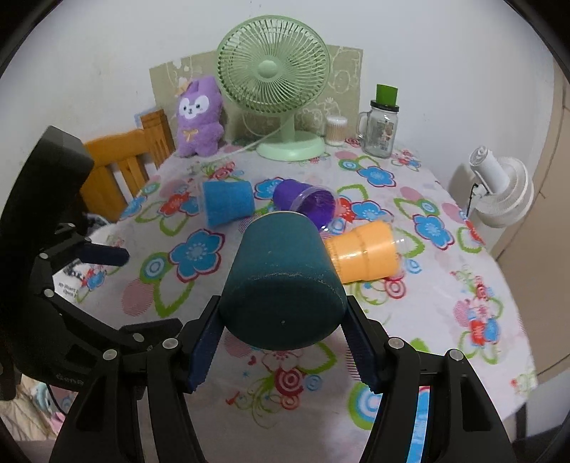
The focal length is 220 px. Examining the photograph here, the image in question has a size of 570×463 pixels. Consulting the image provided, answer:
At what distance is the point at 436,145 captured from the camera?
570 millimetres

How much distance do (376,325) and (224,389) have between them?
0.167 metres

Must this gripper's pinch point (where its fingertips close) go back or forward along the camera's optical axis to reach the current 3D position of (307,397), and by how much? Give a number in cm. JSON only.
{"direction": "forward", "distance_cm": 3.6}

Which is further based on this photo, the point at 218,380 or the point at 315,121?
the point at 315,121

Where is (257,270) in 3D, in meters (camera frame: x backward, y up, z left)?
(-0.093, -0.011, 0.011)

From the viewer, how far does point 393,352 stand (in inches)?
2.54

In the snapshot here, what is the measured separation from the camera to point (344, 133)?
51.4 cm

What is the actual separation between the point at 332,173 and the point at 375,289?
0.274 m

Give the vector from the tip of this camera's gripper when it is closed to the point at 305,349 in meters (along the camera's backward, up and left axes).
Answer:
(-0.070, -0.069, -0.020)

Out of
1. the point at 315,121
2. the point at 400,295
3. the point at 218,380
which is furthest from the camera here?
the point at 315,121

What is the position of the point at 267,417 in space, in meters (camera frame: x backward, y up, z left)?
(-0.152, -0.158, 0.015)

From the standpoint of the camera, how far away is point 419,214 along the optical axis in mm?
335

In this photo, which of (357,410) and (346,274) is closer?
(357,410)

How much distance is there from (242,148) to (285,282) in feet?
1.760

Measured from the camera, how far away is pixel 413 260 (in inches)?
10.52

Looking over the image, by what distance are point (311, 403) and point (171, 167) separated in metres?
0.580

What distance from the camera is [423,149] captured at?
58.7 cm

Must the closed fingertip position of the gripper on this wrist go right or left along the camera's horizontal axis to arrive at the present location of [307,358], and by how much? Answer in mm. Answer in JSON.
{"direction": "right", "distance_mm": 22}

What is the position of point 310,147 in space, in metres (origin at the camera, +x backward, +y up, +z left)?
(-0.480, 0.227, -0.063)

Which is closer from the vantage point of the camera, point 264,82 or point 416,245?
point 416,245

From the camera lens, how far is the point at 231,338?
20.9cm

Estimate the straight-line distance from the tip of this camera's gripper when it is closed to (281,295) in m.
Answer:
0.041

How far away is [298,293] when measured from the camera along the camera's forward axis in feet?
0.298

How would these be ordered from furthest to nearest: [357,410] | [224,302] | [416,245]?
[416,245] → [357,410] → [224,302]

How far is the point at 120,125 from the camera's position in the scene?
0.505 m

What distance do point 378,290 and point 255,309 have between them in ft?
0.642

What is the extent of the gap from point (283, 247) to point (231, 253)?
19.8cm
